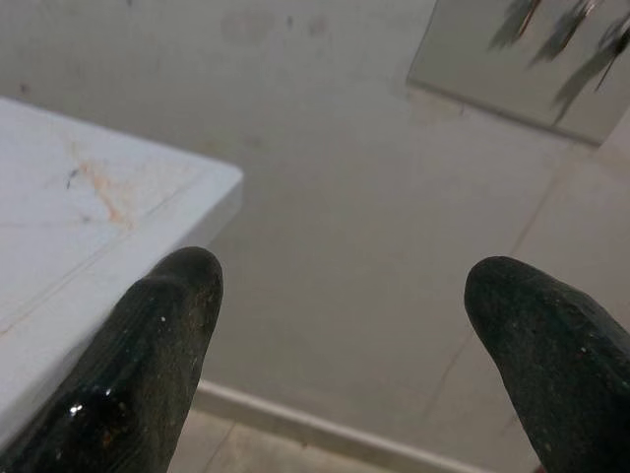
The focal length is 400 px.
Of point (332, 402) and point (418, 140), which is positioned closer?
point (418, 140)

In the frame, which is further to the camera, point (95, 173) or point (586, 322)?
point (95, 173)

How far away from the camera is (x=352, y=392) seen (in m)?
0.906

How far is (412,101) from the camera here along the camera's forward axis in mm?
629

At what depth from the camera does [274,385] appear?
3.040 feet

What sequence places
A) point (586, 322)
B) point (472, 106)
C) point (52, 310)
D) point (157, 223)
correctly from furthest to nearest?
1. point (472, 106)
2. point (157, 223)
3. point (52, 310)
4. point (586, 322)

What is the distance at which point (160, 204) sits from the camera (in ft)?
1.092

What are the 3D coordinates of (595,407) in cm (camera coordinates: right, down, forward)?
(4.2, 2.7, 6.2)

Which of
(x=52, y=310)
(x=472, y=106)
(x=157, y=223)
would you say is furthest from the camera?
(x=472, y=106)

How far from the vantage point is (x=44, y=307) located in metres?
0.218

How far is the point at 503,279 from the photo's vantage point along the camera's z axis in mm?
90

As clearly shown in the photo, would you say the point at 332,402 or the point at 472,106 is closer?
the point at 472,106

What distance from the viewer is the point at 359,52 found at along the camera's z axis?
61.1 cm

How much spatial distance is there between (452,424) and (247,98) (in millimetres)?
815

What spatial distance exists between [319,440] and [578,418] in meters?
1.019

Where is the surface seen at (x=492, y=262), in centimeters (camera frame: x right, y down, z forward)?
(4.1, 0.7, 9.7)

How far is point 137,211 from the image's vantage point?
31.7 centimetres

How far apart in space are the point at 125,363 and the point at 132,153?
393 mm

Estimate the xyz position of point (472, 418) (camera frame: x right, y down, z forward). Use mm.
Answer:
(335, 409, 896)

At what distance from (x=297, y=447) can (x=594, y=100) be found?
93.9 centimetres

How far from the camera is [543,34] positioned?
555mm

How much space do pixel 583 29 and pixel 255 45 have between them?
466mm

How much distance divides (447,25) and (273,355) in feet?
2.324
